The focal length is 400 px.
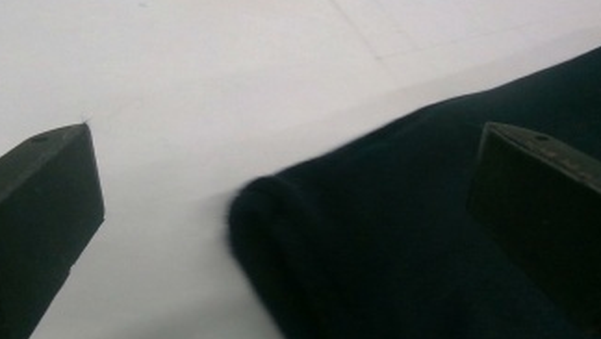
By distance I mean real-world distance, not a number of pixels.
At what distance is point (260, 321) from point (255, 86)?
0.354 ft

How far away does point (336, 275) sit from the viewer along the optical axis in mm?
142

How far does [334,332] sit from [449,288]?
5.1 cm

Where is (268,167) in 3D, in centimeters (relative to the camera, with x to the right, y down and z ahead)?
(-1.4, -0.1, 17.0)

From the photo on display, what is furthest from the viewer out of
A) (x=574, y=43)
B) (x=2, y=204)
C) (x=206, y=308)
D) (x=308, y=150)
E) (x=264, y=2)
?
(x=574, y=43)

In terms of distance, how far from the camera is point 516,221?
0.253 ft

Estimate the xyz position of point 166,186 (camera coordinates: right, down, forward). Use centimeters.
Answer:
(-5.2, 0.6, 15.3)

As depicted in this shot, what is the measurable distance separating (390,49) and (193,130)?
12.9 cm

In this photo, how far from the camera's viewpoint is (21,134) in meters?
0.147

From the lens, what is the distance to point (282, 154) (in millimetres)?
176

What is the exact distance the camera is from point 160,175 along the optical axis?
6.08 inches

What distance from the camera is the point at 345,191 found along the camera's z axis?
0.160 meters

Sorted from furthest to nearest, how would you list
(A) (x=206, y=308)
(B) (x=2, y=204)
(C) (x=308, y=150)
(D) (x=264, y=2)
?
(D) (x=264, y=2) > (C) (x=308, y=150) > (A) (x=206, y=308) > (B) (x=2, y=204)

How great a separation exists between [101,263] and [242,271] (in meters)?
0.049

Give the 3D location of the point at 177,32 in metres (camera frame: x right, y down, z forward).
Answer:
(-0.062, -0.069, 0.198)

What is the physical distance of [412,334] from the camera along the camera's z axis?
0.140m

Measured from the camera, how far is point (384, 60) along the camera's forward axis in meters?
0.229

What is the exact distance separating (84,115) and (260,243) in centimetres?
9.0

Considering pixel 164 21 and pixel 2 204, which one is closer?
pixel 2 204

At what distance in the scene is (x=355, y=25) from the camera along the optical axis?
0.239 m

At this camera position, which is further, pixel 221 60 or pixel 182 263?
pixel 221 60

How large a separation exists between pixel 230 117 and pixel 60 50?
84 mm
